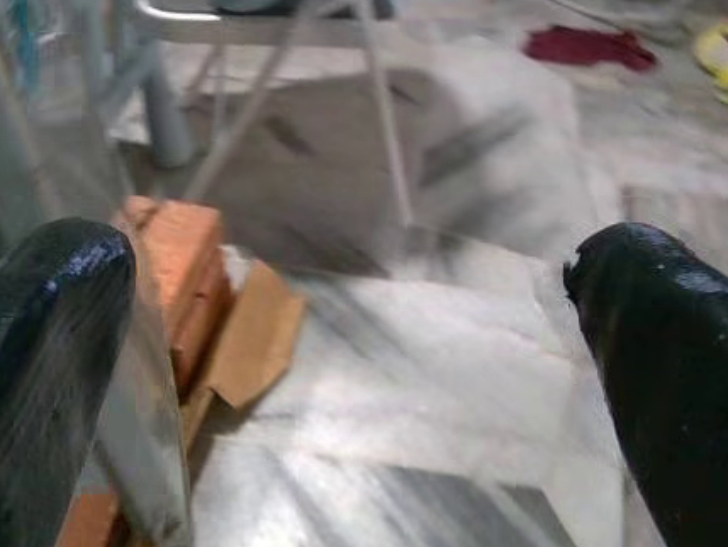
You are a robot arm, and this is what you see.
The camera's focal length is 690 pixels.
(1) The surface at <95, 282> is how far from the surface at <479, 355>? Answer in metres.
Solution: 0.998
(2) Could you tell me how far apart the surface at <555, 490> and the surface at <632, 199> really are? Answer in metres.
Solution: 0.609
(3) what's the real distance the surface at <340, 313> to the surface at <246, 29>
Answer in metres.
Solution: 0.450
(4) From the camera, how far is the surface at <632, 199>? Answer in metres.
Solution: 1.306
(5) Has the surface at <555, 490> got more than 2 metres of space between it and the camera? Return a boolean.
Solution: False
(6) Would the surface at <479, 355> be more than 0.64 metres from the camera in this shot? Return a boolean.
Solution: True
